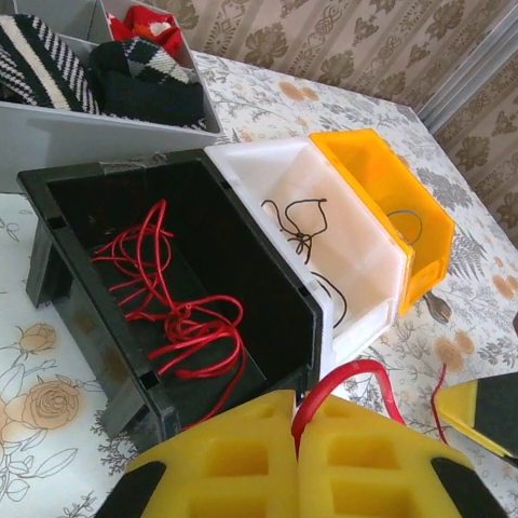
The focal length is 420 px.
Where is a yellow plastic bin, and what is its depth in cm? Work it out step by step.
Location: (421, 227)
Endpoints: (357, 131), (435, 284)
Apparent size = √((435 − 357)² + (284 − 131)²) = 172 px
Actual size ≈ 18.1 cm
Distance from the camera = focal length × actual size ÷ apparent size = 420 × 18.1 ÷ 172 = 44.2 cm
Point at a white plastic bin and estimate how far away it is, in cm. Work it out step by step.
Location: (356, 261)
Endpoints: (267, 141), (384, 331)
Apparent size = √((384 − 267)² + (331 − 141)²) = 223 px
Actual size ≈ 18.5 cm
Distance from the camera = focal length × actual size ÷ apparent size = 420 × 18.5 ÷ 223 = 34.8 cm
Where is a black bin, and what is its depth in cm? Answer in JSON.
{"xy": [85, 204], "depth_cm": 24.4}
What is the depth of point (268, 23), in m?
0.55
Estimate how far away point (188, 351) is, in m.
0.27
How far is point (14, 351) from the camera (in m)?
0.23
